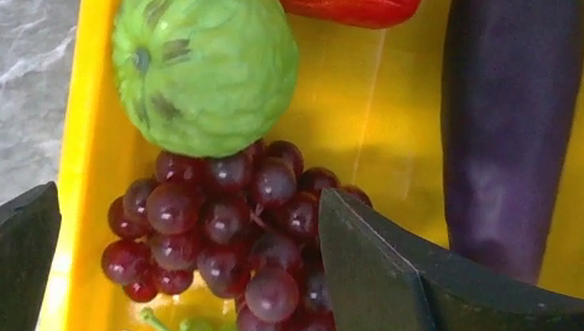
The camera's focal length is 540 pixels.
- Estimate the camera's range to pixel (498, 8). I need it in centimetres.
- Approximately 22cm.
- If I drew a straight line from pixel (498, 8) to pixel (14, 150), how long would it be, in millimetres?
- My estimate is 231mm.
